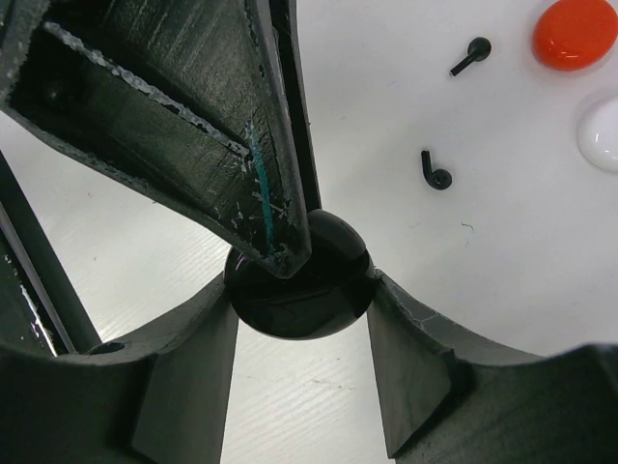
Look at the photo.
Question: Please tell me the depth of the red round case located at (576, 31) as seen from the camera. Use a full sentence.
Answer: The red round case located at (576, 31) sits 250 mm from the camera.

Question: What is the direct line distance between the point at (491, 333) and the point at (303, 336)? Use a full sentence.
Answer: The distance from the point at (491, 333) to the point at (303, 336) is 193 mm.

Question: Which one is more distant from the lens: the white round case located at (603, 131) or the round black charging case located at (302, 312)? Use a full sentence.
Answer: Of the two, the white round case located at (603, 131) and the round black charging case located at (302, 312), the farther is the white round case.

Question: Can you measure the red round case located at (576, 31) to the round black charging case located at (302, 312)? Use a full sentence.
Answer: Going straight from the red round case located at (576, 31) to the round black charging case located at (302, 312) covers 275 mm.

